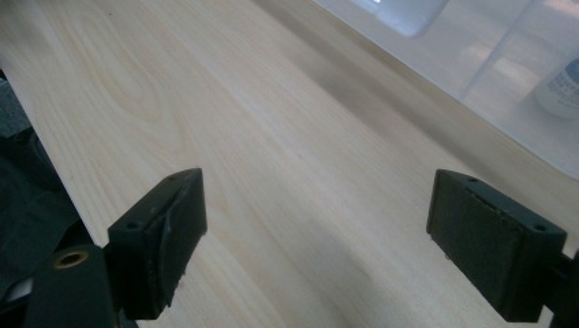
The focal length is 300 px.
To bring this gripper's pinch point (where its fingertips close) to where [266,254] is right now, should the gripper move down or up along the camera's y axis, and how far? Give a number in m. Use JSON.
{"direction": "down", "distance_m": 0.039}

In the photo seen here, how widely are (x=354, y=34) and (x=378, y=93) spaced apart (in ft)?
0.183

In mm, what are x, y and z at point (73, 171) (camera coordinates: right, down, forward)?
(-125, 4, 171)

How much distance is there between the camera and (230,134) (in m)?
0.180

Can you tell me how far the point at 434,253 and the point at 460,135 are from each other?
0.074 metres

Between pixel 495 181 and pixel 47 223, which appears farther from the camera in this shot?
pixel 47 223

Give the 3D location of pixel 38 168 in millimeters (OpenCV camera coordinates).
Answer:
(-224, 4, 264)

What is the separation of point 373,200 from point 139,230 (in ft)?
0.406

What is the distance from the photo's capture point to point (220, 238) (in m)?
0.152

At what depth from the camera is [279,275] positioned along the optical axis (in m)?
0.143

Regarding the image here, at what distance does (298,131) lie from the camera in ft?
0.589

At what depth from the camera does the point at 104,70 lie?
206mm

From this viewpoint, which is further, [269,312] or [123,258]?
[269,312]

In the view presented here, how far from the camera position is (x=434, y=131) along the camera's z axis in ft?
0.584

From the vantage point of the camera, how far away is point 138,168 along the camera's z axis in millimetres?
171

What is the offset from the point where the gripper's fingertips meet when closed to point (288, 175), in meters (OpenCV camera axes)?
(-0.009, 0.000, 0.054)

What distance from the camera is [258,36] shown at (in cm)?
21.8

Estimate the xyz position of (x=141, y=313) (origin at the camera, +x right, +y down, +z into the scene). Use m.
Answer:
(-0.034, 0.035, 0.068)

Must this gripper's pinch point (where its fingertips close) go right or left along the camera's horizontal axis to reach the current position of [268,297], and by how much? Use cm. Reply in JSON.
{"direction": "left", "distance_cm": 1.8}

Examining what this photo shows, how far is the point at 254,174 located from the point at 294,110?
0.050 meters

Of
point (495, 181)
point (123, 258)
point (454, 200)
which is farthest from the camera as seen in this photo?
point (495, 181)

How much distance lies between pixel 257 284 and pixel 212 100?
0.380ft

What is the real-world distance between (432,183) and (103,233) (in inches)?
6.98

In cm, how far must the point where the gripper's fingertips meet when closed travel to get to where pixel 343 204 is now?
5.3

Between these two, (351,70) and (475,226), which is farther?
(351,70)

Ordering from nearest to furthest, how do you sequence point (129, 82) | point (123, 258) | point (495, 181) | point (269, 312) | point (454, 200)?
1. point (123, 258)
2. point (454, 200)
3. point (269, 312)
4. point (495, 181)
5. point (129, 82)

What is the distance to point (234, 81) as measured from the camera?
0.199 metres
